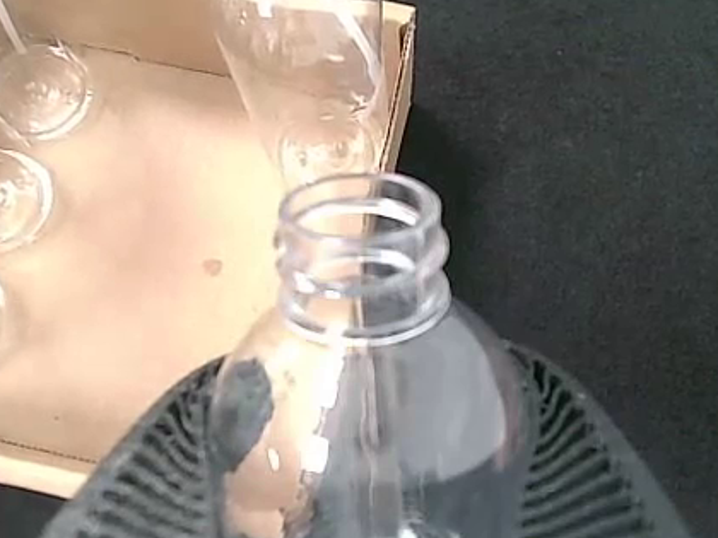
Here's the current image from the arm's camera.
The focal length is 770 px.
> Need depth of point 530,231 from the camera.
10.0 in.
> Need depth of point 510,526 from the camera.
3.7 in.
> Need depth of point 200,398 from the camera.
4.6 in.
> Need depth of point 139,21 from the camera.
10.4 in.
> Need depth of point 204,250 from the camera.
10.3 in.
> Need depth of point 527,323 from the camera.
9.7 in.
